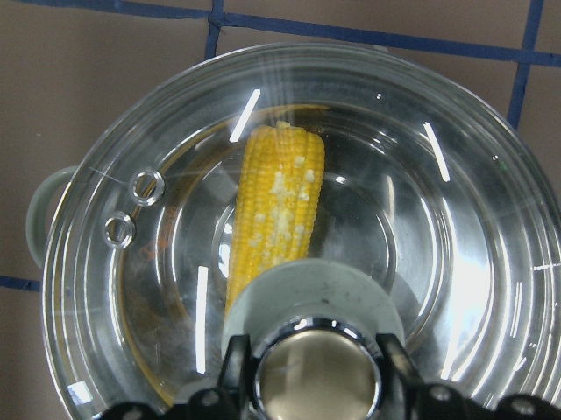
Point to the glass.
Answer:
[456,245]

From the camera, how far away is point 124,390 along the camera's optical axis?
21.1 cm

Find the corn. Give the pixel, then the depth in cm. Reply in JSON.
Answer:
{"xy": [276, 210], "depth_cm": 23.7}

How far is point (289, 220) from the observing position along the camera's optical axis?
0.782 feet

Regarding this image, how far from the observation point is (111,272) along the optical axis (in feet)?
0.68

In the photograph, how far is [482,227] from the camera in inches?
8.46

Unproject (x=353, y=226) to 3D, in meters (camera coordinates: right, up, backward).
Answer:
(0.051, -0.010, -0.288)

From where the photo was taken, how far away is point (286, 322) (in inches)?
5.31

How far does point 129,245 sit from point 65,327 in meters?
0.05

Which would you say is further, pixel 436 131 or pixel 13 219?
pixel 13 219

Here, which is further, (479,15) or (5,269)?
(5,269)

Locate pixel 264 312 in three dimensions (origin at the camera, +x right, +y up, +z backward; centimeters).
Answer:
(-0.6, -3.8, -15.1)

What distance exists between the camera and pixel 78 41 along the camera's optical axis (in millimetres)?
319

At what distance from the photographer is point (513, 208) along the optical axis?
0.20 m

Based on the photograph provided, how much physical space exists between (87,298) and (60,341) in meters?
0.02

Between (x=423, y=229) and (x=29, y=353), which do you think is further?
(x=29, y=353)

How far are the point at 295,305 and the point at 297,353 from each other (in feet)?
0.07

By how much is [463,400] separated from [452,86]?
13.7cm

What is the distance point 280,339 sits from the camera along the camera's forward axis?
0.13 m
